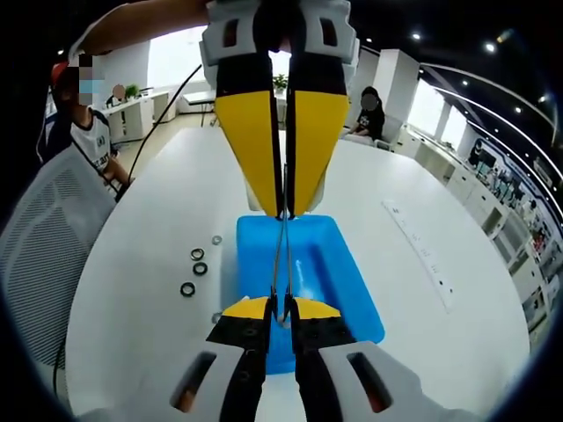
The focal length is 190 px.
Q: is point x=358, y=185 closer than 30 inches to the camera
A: yes
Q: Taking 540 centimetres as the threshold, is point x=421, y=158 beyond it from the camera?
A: no
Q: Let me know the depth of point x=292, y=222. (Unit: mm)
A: Close to 231 millimetres.
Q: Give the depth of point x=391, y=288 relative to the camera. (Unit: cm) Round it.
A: 22 centimetres from the camera.
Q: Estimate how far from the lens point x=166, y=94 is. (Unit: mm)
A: That's 2659 millimetres.
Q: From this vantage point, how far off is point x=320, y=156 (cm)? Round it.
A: 6 centimetres from the camera.
